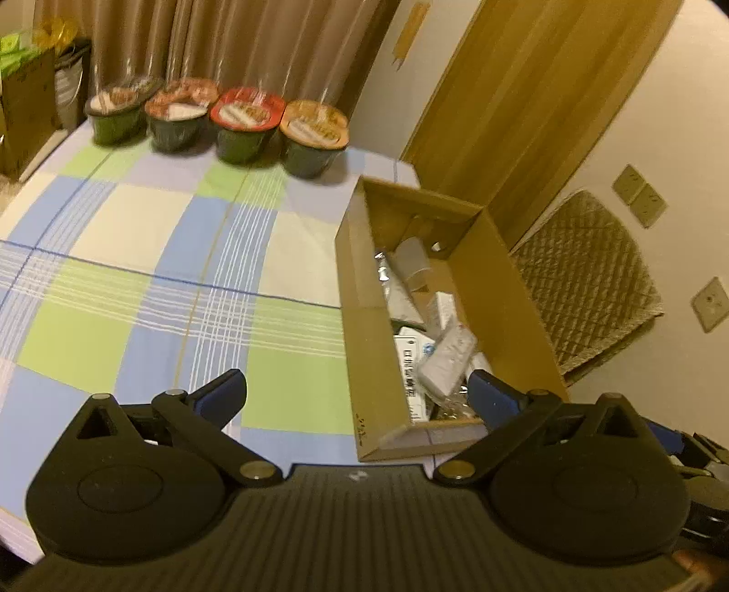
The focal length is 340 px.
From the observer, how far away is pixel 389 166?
2.451 ft

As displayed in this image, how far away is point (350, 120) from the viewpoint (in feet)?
4.83

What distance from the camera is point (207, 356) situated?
35.4 centimetres

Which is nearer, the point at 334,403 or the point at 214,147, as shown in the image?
the point at 334,403

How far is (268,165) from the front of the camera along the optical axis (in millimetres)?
601

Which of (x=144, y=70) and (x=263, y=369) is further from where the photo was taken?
(x=144, y=70)

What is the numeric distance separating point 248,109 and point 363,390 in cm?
52.4

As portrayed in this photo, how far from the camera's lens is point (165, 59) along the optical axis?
106.8 centimetres

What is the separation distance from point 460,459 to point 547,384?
34.5cm

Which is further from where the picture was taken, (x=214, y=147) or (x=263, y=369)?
(x=214, y=147)

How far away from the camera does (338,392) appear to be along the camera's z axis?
0.38m

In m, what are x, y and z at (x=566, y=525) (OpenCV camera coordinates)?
(0.035, 0.039, 0.039)

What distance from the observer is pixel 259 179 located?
0.57 m

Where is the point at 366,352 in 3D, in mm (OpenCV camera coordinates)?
(8, 61, 339)

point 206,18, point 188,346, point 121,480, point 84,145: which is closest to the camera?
point 121,480

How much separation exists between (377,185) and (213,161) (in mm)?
330

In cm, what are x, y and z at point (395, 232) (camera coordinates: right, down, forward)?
(5.8, -9.1, 51.8)

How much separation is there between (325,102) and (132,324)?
1.41m

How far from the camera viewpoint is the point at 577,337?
676 millimetres

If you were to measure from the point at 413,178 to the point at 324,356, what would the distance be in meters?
0.51

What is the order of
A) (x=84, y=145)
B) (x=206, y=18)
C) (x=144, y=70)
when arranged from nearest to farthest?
(x=84, y=145), (x=206, y=18), (x=144, y=70)

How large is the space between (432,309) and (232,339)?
0.899ft

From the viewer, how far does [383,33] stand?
45.06 inches
